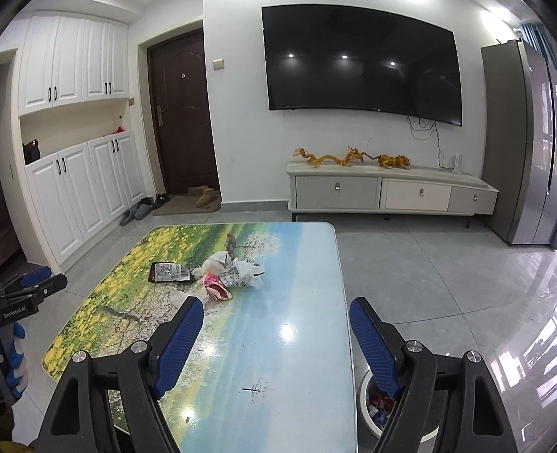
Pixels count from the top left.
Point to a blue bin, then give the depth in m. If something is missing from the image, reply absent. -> absent
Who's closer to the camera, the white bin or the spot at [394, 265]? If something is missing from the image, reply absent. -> The white bin is nearer.
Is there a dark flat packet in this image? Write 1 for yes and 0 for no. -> 1
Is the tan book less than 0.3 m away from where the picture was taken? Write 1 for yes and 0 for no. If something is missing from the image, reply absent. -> absent
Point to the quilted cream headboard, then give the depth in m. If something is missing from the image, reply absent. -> absent
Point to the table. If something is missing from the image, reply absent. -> [310, 353]
